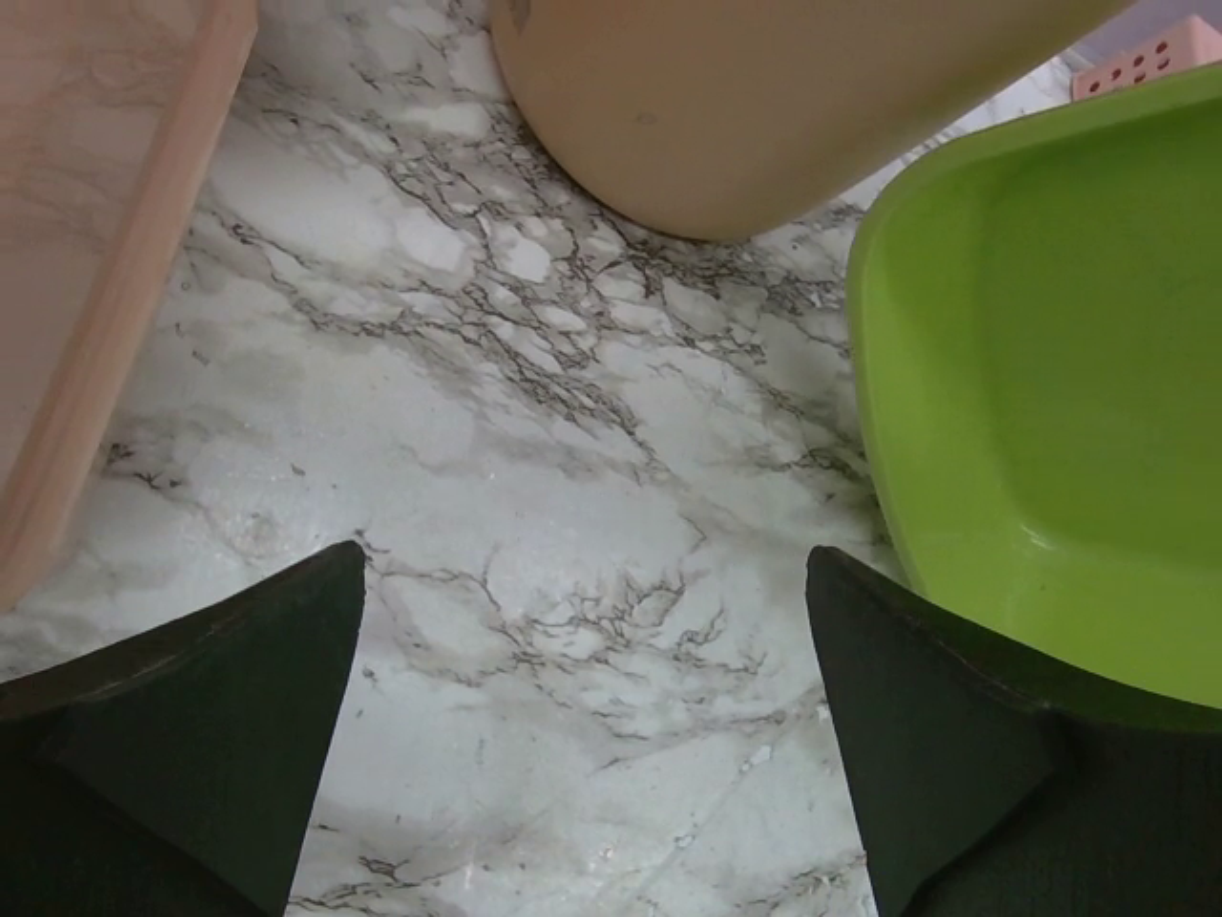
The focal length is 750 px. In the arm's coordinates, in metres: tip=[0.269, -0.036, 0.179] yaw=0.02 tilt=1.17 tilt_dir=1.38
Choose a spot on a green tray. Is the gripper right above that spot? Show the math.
Green tray: at (1020, 214)
Spot straight below the gripper: (409, 610)
Gap right in the image: about 0.195 m
Gap up in the image: about 0.147 m
Image right, in the arm's axes = (cos(yaw), sin(yaw)) = (cos(0.02), sin(0.02)) = (1.000, 0.020)
Image up, in the arm's axes = (-sin(yaw), cos(yaw)) = (-0.020, 1.000)
Move = gap right * image right + gap up * image up = 0.195 * (1.000, 0.020) + 0.147 * (-0.020, 1.000) = (0.192, 0.151) m
Goal = tip + move = (0.269, -0.036) + (0.192, 0.151) = (0.461, 0.115) m
Distance to move = sqrt(0.192^2 + 0.151^2) = 0.244 m
Lined up (within 0.02 m)? 0.244 >= 0.02, so no
